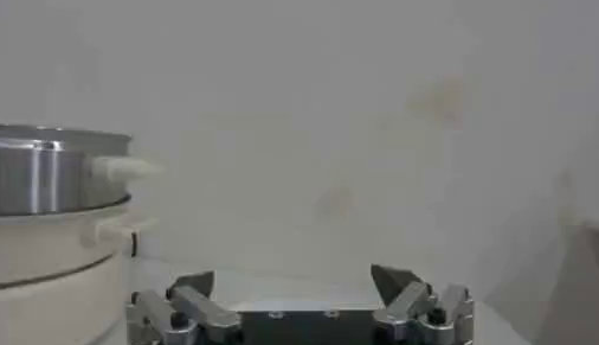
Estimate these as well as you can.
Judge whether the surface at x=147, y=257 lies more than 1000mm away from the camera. No.
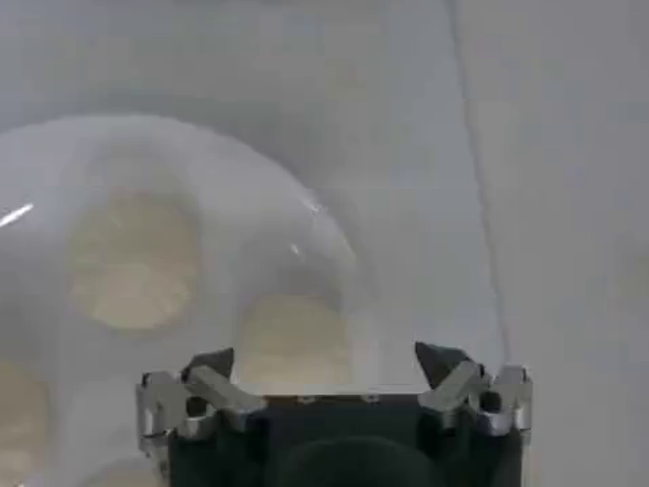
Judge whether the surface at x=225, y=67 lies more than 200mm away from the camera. Yes.
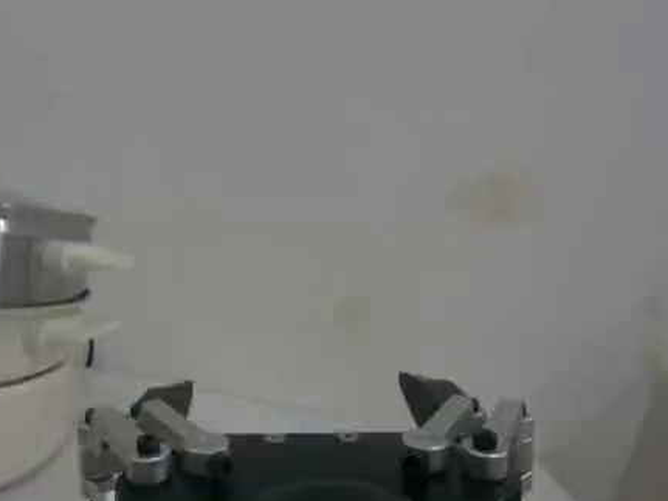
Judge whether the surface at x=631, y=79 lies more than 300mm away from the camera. Yes.
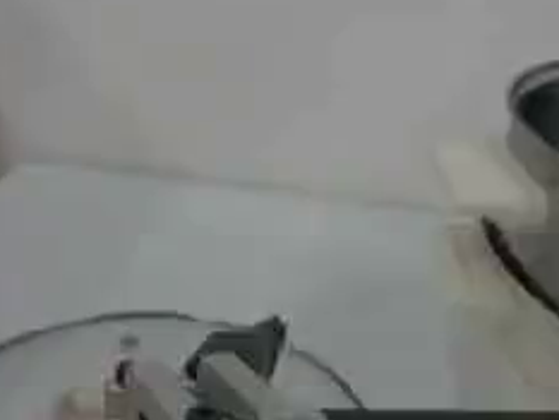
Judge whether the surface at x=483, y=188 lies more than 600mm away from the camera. No.
